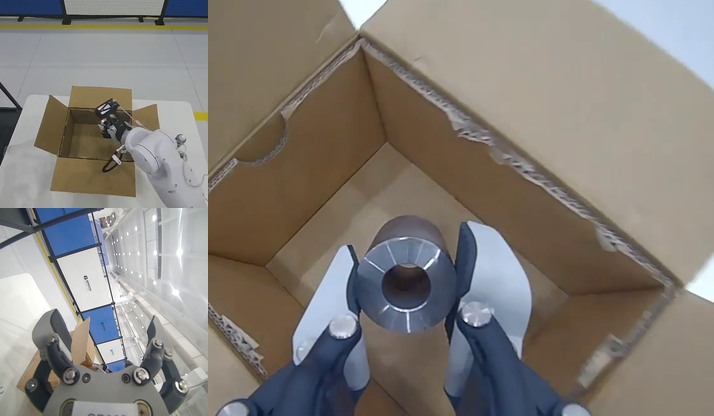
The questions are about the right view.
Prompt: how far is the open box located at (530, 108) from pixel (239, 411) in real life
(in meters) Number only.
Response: 0.230

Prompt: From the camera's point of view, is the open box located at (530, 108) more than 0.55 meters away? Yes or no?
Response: No.

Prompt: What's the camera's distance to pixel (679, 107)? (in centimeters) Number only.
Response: 23.4

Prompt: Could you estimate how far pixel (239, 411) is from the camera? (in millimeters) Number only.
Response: 60

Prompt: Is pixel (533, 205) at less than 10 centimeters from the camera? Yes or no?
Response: No.

